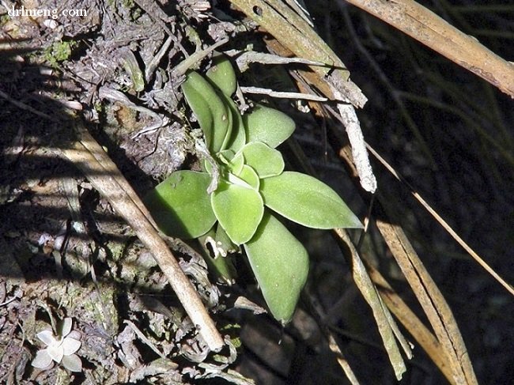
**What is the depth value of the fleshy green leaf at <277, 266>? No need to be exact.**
roughly 45 cm

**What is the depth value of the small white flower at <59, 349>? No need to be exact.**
roughly 42 cm

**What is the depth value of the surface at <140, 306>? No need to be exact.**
roughly 44 cm

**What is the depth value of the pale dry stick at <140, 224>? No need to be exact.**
roughly 42 cm

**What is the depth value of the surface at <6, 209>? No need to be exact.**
roughly 42 cm

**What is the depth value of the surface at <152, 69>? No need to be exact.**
roughly 43 cm

